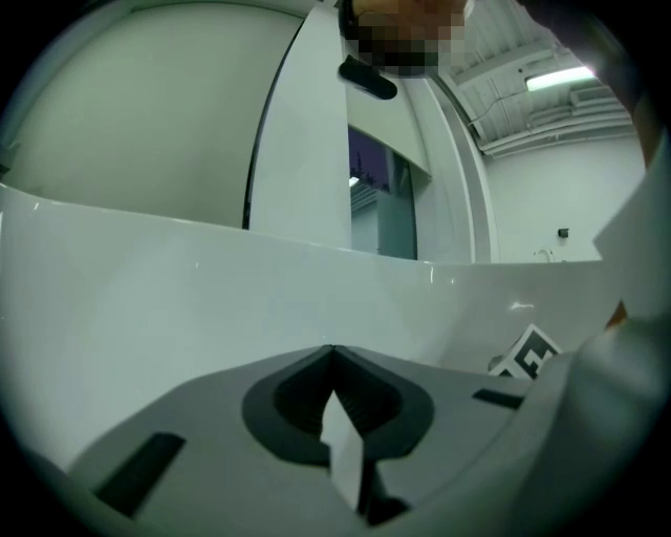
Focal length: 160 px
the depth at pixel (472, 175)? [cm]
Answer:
120.3 cm
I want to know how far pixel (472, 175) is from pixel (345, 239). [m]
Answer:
1.859 m
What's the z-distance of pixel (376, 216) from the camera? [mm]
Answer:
976 mm
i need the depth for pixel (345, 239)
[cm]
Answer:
34.3 cm
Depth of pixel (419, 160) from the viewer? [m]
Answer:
0.823 m
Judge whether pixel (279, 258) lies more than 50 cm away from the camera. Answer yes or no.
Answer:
No
